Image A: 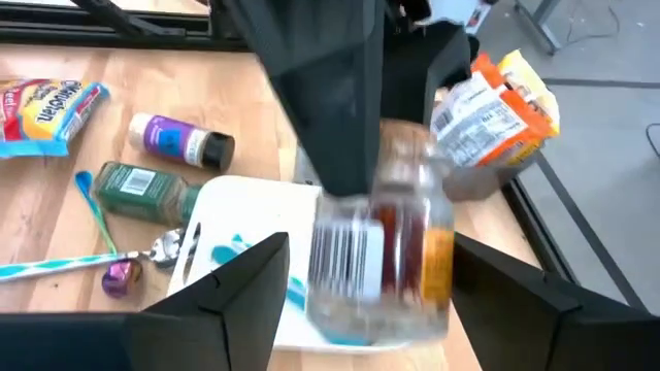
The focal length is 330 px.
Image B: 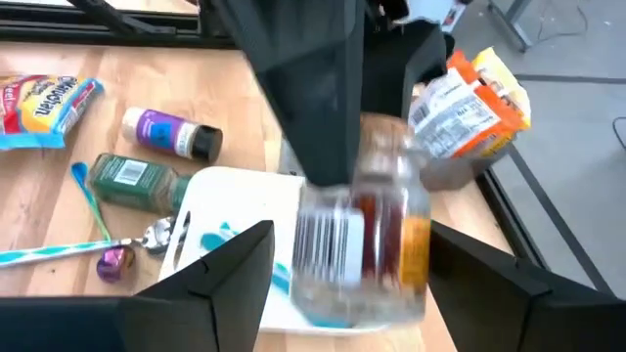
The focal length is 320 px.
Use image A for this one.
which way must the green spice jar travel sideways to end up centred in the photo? right
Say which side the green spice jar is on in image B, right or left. left
